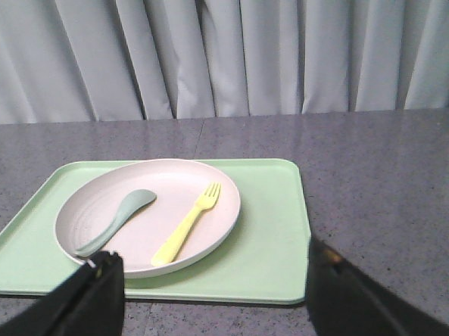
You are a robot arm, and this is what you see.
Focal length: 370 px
Q: The plate at (177, 181) sits on which side of the fingers, left or right?
A: left
Q: Want to know: the tray at (260, 264) or the spoon at (138, 198), nearer the gripper tips?
A: tray
Q: Please report the left/right offset of the fork at (165, 255) from the gripper. Measure in cm. Digits only. Count left as positive.
A: +4.8
Q: Depth to the fork at (165, 255), please. Measure in cm. Digits only.
A: 41.6
